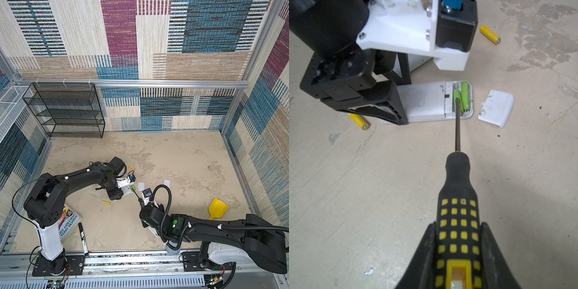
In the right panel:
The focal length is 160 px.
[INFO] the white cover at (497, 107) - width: 37 millimetres
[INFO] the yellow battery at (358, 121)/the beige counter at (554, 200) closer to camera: the beige counter
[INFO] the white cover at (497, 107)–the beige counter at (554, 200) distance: 118 millimetres
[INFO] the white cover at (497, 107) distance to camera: 212 millimetres
